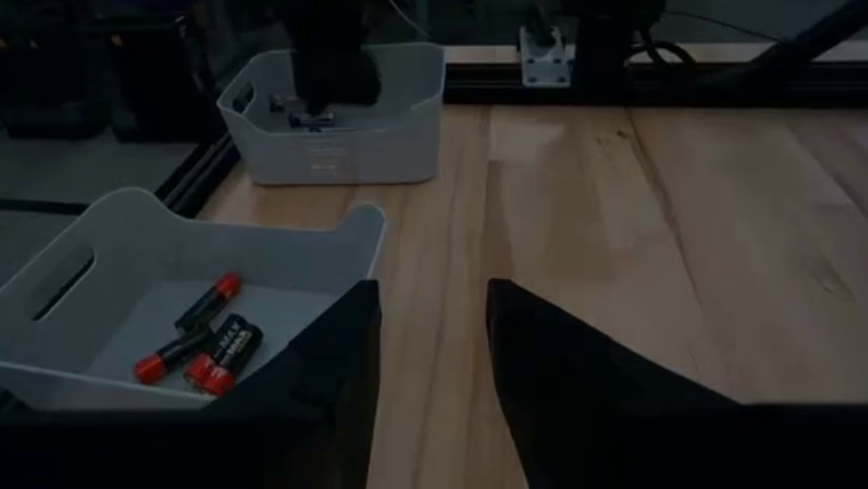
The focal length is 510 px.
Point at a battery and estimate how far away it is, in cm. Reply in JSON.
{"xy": [224, 288], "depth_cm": 34.2}
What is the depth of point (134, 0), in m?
2.833
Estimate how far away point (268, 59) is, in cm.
51.2
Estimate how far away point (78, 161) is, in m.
2.263
